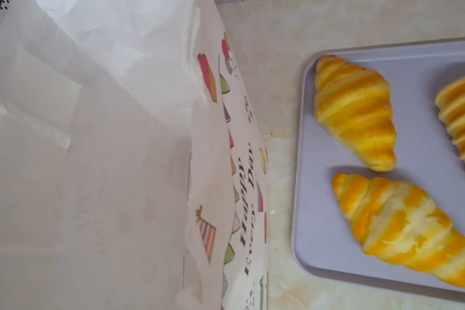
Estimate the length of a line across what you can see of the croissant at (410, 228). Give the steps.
Physical size ≈ 7.3 cm
Opposite edges: (398, 264), (423, 191)
Size in pixels = sqrt((423 - 398)^2 + (264 - 191)^2) = 77 px
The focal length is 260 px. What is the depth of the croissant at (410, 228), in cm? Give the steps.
Distance from the camera = focal length * physical size / size in pixels = 260 * 7.3 / 77 = 24.6 cm
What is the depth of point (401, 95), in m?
0.32
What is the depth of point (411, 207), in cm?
25.7
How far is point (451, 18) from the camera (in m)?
0.32
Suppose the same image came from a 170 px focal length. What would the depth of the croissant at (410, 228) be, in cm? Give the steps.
Distance from the camera = focal length * physical size / size in pixels = 170 * 7.3 / 77 = 16.1 cm
